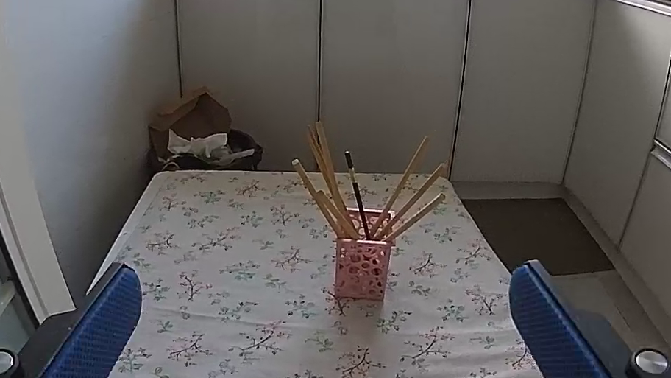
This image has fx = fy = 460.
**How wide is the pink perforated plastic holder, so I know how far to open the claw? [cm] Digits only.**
6.7

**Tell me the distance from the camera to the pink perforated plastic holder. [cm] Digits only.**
56.0

